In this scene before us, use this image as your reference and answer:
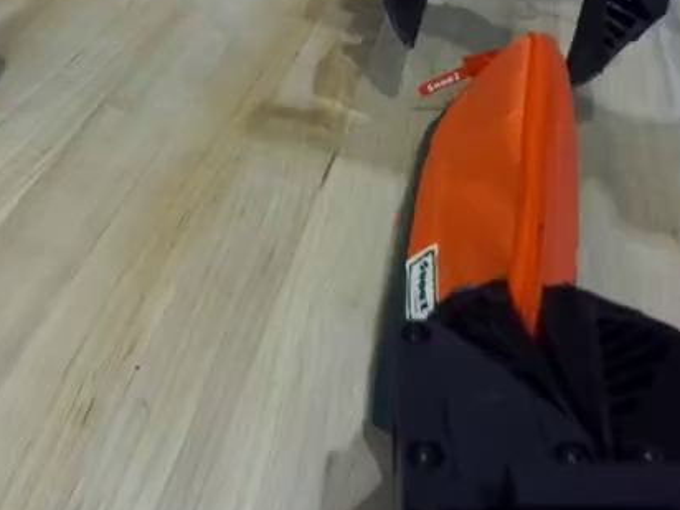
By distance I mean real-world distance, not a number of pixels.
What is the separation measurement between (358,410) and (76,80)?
259mm

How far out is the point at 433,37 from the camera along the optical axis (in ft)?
1.449

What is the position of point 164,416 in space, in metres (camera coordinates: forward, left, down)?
(0.248, 0.070, 0.065)

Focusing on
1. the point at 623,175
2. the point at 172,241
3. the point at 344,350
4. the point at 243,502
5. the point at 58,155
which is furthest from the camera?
the point at 623,175

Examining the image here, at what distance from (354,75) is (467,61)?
0.078 m

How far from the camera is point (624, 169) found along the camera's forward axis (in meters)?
0.377

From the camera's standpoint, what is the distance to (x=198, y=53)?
1.301ft

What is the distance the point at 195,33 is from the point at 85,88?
0.086 meters

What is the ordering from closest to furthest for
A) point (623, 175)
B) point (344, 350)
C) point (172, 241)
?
point (344, 350)
point (172, 241)
point (623, 175)

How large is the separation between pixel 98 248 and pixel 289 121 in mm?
135

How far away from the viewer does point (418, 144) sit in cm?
36.7

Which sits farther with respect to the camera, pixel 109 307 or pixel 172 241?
pixel 172 241

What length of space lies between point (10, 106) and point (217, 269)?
16.1 cm

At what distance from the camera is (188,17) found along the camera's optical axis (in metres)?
0.419

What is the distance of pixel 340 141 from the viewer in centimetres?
36.1

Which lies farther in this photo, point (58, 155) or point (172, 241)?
point (58, 155)

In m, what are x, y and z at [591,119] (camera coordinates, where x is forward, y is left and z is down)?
(0.405, -0.175, -0.094)

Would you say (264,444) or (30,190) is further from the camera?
(30,190)

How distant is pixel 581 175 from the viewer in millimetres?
368

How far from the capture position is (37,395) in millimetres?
249

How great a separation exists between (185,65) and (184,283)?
0.168 m

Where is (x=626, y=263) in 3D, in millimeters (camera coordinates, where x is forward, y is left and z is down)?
(328, -161, 5)

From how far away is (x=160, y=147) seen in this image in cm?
34.0
